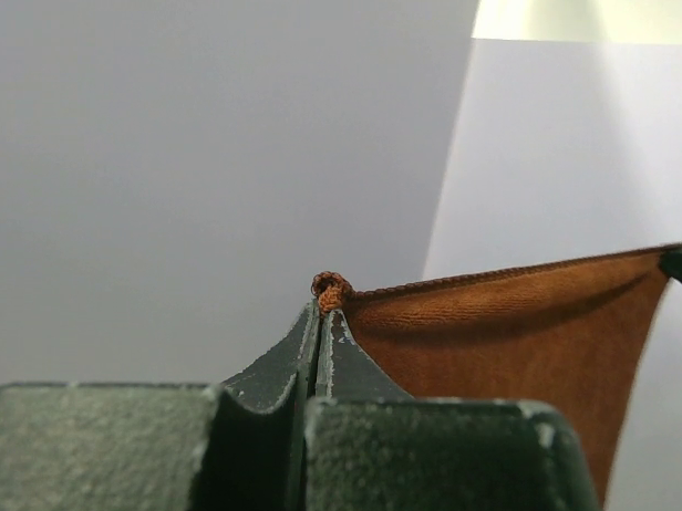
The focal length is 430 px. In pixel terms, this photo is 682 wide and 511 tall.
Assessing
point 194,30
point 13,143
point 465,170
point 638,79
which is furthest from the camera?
point 465,170

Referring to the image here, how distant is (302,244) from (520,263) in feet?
1.482

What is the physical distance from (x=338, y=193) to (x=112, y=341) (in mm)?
471

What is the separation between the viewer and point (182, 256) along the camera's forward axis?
69.9cm

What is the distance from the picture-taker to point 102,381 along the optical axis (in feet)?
2.292

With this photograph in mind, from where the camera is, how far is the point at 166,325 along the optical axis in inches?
28.79

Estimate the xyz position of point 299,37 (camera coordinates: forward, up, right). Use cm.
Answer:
(68.3, 34.4, -6.5)

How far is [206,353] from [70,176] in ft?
1.268

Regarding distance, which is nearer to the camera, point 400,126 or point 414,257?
point 400,126

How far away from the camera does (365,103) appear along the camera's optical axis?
80.7 cm

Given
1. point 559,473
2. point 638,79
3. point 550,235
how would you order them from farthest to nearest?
point 550,235 > point 638,79 > point 559,473

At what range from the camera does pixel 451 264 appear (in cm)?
103.9

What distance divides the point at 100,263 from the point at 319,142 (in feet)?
1.335

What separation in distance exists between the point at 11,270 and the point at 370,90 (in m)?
0.632

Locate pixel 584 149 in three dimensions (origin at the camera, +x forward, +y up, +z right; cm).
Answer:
(77.7, 19.1, 43.8)

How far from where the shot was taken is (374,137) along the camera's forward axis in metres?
0.851

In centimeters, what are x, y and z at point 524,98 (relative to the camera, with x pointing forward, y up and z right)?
(85.7, 31.1, 36.3)

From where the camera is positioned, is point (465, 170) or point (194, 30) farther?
point (465, 170)

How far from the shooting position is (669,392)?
0.708 metres

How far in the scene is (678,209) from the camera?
674 millimetres

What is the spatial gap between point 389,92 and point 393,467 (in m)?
0.870

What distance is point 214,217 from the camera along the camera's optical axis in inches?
27.85
